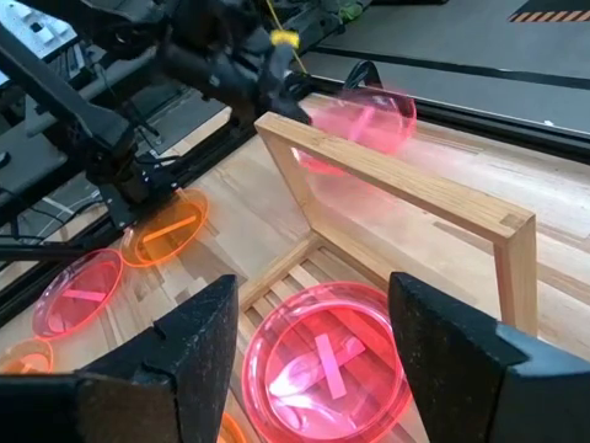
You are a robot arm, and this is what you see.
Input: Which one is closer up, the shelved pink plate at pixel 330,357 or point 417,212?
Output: The shelved pink plate at pixel 330,357.
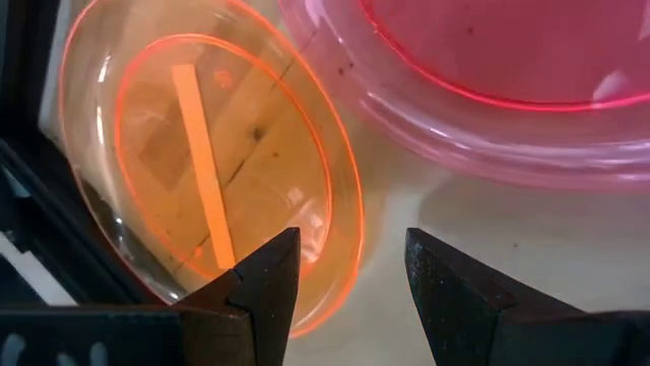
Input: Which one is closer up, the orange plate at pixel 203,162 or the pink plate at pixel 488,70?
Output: The pink plate.
